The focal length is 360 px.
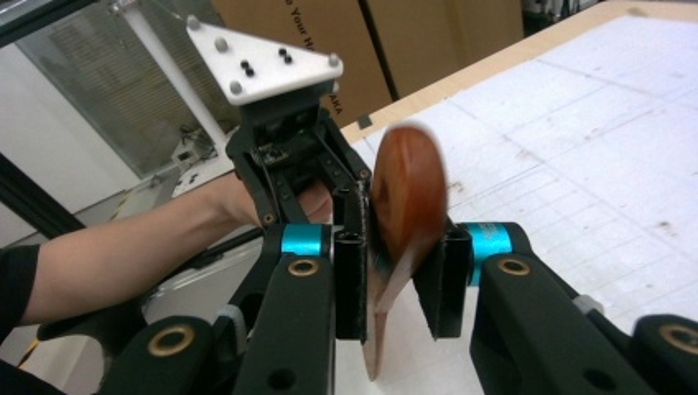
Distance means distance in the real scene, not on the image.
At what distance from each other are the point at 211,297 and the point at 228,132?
5.409 ft

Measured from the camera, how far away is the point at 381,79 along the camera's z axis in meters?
1.960

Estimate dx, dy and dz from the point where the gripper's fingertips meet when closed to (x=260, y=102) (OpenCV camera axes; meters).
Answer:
(-0.056, -0.057, 0.078)

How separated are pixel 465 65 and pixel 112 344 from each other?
2.012m

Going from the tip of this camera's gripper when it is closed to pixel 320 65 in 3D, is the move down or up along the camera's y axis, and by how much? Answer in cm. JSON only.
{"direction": "up", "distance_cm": 7.6}

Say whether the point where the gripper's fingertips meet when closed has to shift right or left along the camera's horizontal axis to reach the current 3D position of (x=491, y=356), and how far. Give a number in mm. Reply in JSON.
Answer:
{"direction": "right", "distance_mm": 19}

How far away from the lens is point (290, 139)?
8.86 inches

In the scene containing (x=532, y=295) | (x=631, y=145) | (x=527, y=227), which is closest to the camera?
(x=532, y=295)

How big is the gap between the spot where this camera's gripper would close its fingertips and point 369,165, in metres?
0.326

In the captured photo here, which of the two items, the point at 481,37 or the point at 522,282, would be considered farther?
the point at 481,37

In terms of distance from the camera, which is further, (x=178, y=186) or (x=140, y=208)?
(x=140, y=208)

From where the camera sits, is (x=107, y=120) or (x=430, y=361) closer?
(x=430, y=361)

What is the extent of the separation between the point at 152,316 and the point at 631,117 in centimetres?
163.7

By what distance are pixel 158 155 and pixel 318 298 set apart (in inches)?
120.50

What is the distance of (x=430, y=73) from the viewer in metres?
1.963

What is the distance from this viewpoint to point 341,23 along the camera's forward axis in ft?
5.821

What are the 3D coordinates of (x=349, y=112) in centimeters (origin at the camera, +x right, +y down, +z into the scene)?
(0.2, -47.4, 202.3)

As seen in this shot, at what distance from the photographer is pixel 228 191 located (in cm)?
31.3

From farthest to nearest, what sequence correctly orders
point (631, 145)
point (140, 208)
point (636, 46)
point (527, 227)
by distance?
point (140, 208) → point (636, 46) → point (631, 145) → point (527, 227)

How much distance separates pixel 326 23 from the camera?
1.761m

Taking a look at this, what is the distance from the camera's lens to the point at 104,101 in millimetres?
2451

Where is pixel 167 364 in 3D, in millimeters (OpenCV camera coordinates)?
(-26, 24, 51)

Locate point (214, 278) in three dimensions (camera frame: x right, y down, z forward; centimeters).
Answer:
(-55.5, 34.0, 147.3)

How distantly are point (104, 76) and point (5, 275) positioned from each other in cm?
258.1

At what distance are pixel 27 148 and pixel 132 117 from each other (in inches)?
29.71

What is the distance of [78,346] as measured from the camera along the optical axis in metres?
1.484

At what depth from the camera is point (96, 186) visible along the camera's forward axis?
275.8 cm
